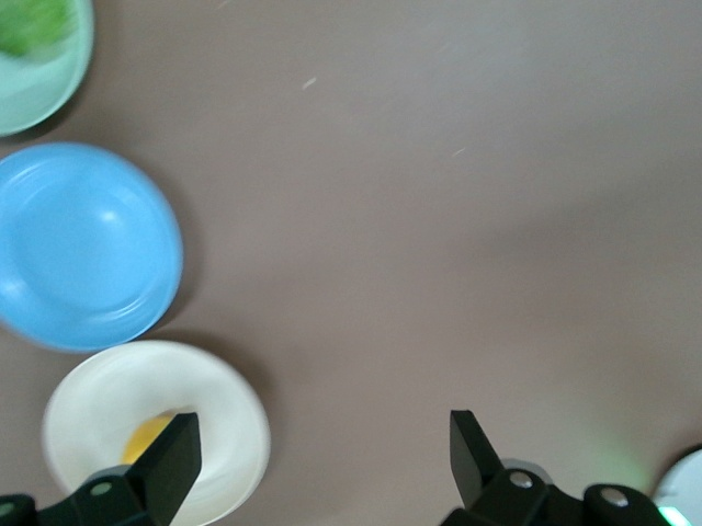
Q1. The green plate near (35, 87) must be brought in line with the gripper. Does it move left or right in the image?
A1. Right

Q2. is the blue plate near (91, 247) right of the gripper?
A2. No

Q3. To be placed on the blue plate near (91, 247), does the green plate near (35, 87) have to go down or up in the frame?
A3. Down

